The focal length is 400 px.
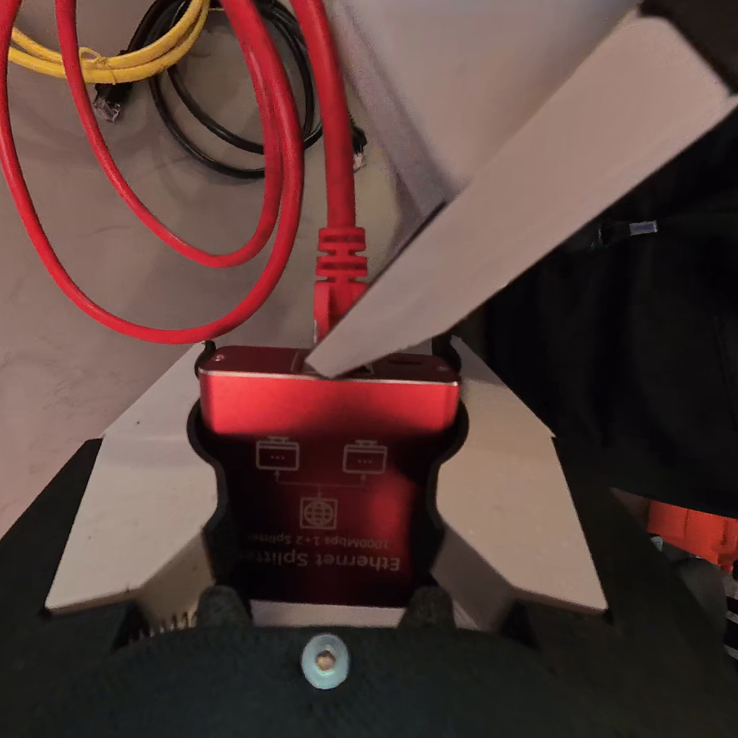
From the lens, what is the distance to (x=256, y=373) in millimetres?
85

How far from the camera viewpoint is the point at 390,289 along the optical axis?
67 millimetres

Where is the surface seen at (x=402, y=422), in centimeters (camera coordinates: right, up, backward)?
(0.6, -1.2, -9.1)

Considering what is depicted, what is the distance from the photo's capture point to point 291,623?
1.130 ft

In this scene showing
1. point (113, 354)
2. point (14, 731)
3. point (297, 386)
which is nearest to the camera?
point (14, 731)

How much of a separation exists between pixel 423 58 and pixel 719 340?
312 millimetres

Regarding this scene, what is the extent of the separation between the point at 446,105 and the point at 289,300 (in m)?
0.264

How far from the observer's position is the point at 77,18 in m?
0.225

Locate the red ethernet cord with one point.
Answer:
(339,259)

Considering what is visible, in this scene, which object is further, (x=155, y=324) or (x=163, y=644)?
(x=155, y=324)

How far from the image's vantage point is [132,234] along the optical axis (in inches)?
9.84

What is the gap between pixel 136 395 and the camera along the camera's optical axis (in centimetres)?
26.1

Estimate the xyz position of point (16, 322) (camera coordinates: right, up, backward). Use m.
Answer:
(-0.215, 0.028, -0.223)

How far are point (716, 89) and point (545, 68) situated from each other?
0.019 m

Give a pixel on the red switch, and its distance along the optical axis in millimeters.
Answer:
(329,412), 89 millimeters

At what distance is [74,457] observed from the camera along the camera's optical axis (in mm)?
77

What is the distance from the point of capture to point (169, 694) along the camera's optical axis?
43mm

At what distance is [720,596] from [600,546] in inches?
67.10
